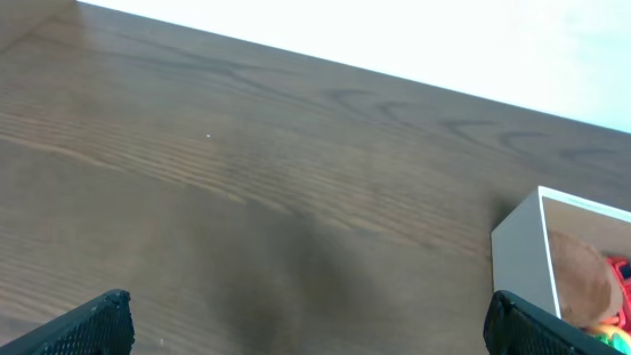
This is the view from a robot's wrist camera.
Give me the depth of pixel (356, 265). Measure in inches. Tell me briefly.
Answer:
It's about 16.7 inches away.
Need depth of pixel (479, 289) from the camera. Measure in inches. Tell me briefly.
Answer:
It's 16.9 inches away.
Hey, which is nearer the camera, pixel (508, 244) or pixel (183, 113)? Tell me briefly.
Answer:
That would be pixel (508, 244).
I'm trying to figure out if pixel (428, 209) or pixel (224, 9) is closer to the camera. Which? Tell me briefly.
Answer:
Pretty sure it's pixel (428, 209).
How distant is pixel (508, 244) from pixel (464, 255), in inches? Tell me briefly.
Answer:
Somewhere around 2.0 inches.
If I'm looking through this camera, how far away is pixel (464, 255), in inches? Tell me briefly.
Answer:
That's 17.9 inches.
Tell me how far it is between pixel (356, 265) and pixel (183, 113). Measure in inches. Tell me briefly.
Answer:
13.0 inches or so.
